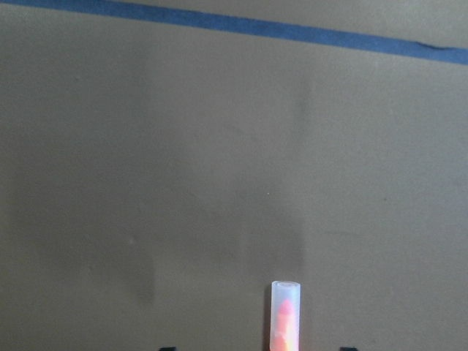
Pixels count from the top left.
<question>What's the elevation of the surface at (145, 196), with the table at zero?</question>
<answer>0 millimetres.</answer>
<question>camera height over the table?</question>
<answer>197 millimetres.</answer>
